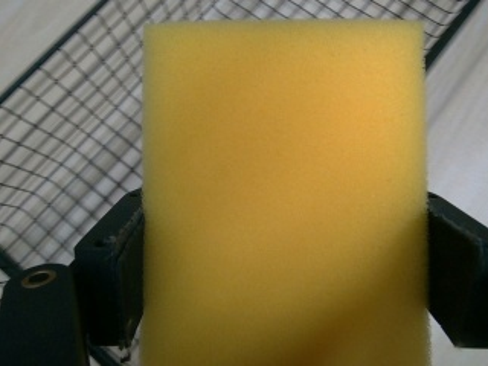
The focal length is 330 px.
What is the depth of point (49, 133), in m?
0.23
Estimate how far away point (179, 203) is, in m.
0.07
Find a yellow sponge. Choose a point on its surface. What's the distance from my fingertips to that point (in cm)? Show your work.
Where the fingertips would meet: pixel (278, 202), depth ≈ 11.2 cm
Yellow sponge: pixel (285, 148), depth ≈ 7.2 cm
Forward = object depth - fingertip depth = 7.2 - 11.2 = -4.0 cm
Right of the fingertips ≈ -0.2 cm
Down from the fingertips ≈ -1.4 cm
Distance = √(forward² + right² + down²) = √((-4.0)² + (-0.2)² + (-1.4)²) = 4.2 cm
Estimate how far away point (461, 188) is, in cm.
21.6
